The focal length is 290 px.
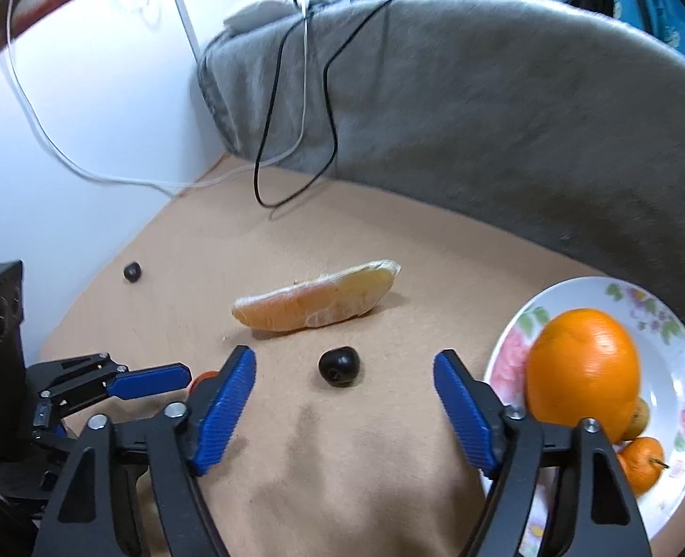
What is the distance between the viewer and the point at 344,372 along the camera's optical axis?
0.517 feet

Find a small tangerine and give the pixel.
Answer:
(641, 462)

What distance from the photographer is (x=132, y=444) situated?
58mm

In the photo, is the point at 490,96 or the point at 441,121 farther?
the point at 441,121

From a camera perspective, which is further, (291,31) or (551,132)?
(291,31)

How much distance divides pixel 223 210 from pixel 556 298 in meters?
0.343

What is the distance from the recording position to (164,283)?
26.3cm

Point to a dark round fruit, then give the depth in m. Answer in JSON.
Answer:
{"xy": [338, 365], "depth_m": 0.158}

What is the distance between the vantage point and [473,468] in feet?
0.391

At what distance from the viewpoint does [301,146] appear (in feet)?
1.036

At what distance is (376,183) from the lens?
28.2cm

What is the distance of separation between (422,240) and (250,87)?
26.4 centimetres

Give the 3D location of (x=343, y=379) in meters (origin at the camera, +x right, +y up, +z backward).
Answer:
(0.001, -0.058, -0.160)

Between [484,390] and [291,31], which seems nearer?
[484,390]

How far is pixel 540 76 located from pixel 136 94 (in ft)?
1.444

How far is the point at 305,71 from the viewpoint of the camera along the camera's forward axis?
222mm

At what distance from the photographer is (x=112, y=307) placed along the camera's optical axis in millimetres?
258

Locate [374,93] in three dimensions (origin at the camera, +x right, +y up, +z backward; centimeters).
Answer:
(2.6, 15.2, -20.4)

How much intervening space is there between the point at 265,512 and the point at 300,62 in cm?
34.7
